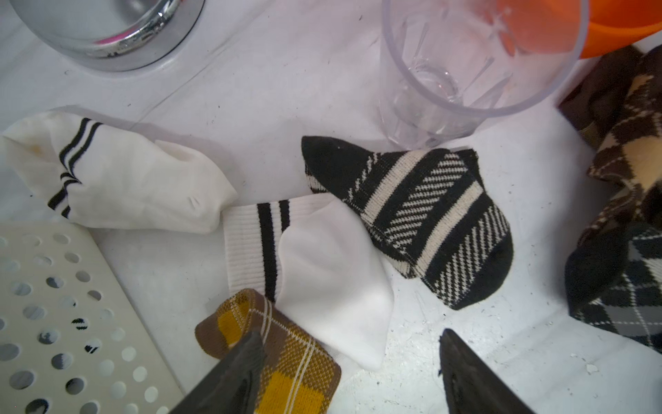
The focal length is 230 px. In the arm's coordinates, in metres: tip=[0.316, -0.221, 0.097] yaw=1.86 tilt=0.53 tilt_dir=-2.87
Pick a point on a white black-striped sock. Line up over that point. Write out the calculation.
White black-striped sock: at (323, 280)
Spot straight below the gripper: (341, 301)
Error right in the image ≈ -0.011 m
Error up in the image ≈ 0.014 m
Image right, in the arm's axes = (cos(yaw), sin(yaw)) = (cos(1.86), sin(1.86)) = (-0.285, 0.958)
Image up, in the arm's axes = (-sin(yaw), cos(yaw)) = (-0.958, -0.285)
Move = error right × image right + error up × image up = -0.011 × (-0.285, 0.958) + 0.014 × (-0.958, -0.285) = (-0.010, -0.015) m
Goal = tip + move = (0.316, -0.221) + (-0.010, -0.015) = (0.306, -0.236) m
Length of the move = √((-0.010)² + (-0.015)²) = 0.018 m
Lined up before the move (within 0.02 m)? 0.018 < 0.02, so yes
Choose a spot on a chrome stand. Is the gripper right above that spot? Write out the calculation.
Chrome stand: at (107, 31)
Spot straight below the gripper: (341, 301)
Error right in the image ≈ -0.163 m
Error up in the image ≈ 0.172 m
Image right, in the arm's axes = (cos(yaw), sin(yaw)) = (cos(1.86), sin(1.86)) = (-0.285, 0.958)
Image up, in the arm's axes = (-sin(yaw), cos(yaw)) = (-0.958, -0.285)
Move = error right × image right + error up × image up = -0.163 × (-0.285, 0.958) + 0.172 × (-0.958, -0.285) = (-0.118, -0.205) m
Goal = tip + move = (0.316, -0.221) + (-0.118, -0.205) = (0.198, -0.426) m
Length of the move = √((-0.118)² + (-0.205)²) = 0.237 m
Lined up (within 0.02 m)? 0.237 ≥ 0.02, so no
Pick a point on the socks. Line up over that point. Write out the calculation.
Socks: at (423, 214)
Spot straight below the gripper: (341, 301)
Error right in the image ≈ 0.053 m
Error up in the image ≈ 0.049 m
Image right, in the arm's axes = (cos(yaw), sin(yaw)) = (cos(1.86), sin(1.86)) = (-0.285, 0.958)
Image up, in the arm's axes = (-sin(yaw), cos(yaw)) = (-0.958, -0.285)
Move = error right × image right + error up × image up = 0.053 × (-0.285, 0.958) + 0.049 × (-0.958, -0.285) = (-0.062, 0.037) m
Goal = tip + move = (0.316, -0.221) + (-0.062, 0.037) = (0.254, -0.184) m
Length of the move = √((-0.062)² + 0.037²) = 0.072 m
Lined up before the move (within 0.02 m)? 0.072 ≥ 0.02, so no
